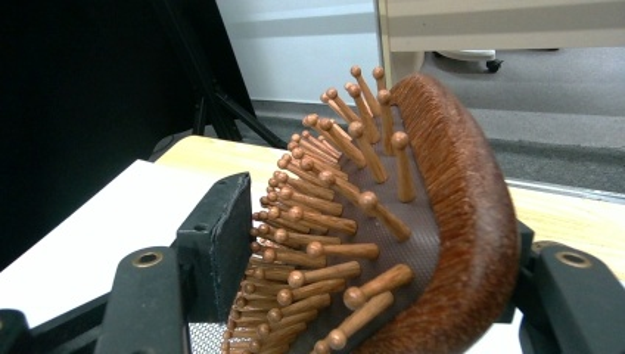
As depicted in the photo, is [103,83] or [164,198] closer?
[164,198]

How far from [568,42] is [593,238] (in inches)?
41.51

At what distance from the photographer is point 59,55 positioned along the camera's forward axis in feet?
3.589

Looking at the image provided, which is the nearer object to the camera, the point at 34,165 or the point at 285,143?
the point at 34,165

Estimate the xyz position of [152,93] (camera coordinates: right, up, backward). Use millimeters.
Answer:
(-704, 367, -1412)

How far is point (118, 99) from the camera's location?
1.298 metres

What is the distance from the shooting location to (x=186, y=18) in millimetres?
1263

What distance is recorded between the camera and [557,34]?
1.010 meters

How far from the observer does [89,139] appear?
4.057 ft

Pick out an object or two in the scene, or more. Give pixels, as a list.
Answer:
- hairbrush (413, 244)

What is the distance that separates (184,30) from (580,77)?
170.3cm

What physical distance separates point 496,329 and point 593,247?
0.413 ft

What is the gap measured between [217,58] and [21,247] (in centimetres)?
99.0

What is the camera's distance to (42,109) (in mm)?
1079

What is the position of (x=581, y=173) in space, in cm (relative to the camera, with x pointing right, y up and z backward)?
(90.3, 1.1, -106.3)

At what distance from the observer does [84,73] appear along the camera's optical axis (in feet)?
3.838

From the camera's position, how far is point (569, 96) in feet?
4.363

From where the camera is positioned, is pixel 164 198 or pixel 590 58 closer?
pixel 164 198
